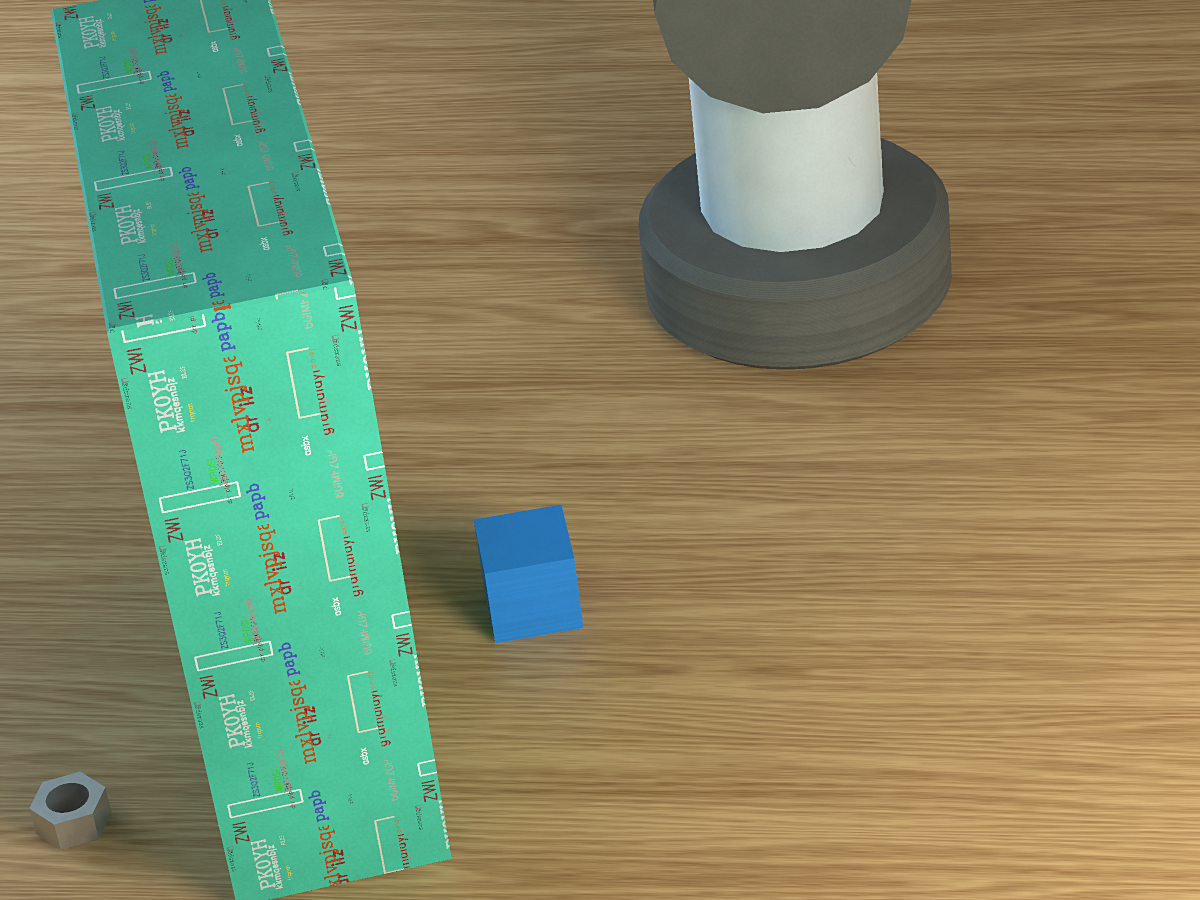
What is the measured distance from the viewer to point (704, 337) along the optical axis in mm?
1091

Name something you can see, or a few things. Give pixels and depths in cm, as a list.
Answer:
- nut (66, 800): 94.7 cm

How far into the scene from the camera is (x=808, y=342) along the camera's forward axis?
1078 millimetres

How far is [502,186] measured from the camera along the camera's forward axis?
1.200 metres

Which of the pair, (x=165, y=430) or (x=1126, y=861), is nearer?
(x=165, y=430)

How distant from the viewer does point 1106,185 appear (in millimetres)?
1161

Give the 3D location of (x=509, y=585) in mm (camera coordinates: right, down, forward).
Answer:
(-27, 40, 979)

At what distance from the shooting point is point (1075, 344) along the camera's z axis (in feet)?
3.562

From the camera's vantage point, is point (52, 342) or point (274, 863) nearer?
point (274, 863)

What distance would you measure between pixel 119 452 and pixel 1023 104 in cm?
36.1

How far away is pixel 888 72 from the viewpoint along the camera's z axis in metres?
1.238

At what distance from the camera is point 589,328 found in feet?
3.677

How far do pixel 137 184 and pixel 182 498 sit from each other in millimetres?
84

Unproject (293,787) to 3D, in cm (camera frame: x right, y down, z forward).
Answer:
(-8.3, 9.1, 88.9)

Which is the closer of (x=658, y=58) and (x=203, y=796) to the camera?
(x=203, y=796)

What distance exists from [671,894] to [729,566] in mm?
142

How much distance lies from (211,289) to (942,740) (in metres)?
0.264

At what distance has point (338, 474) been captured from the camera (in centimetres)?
83.3
